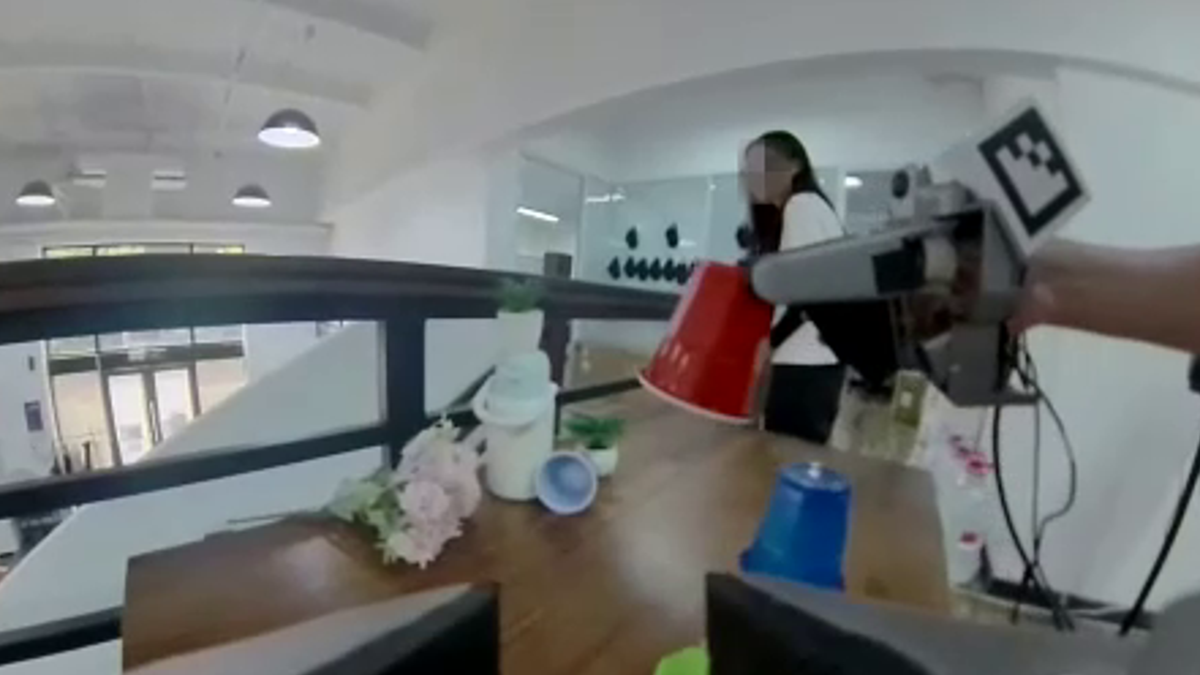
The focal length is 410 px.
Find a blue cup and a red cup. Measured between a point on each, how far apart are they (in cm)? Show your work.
Blue cup: pixel (801, 540), depth ≈ 22.7 cm
Red cup: pixel (703, 366), depth ≈ 21.5 cm
Gap across the image ≈ 12.5 cm
Depth gap = 22.7 − 21.5 = 1.2 cm
Straight-line distance = √(gap across the image² + depth gap²) = √(12.5² + 1.2²) = 12.6 cm
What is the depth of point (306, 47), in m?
2.73
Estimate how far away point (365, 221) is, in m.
4.53
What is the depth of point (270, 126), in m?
2.45
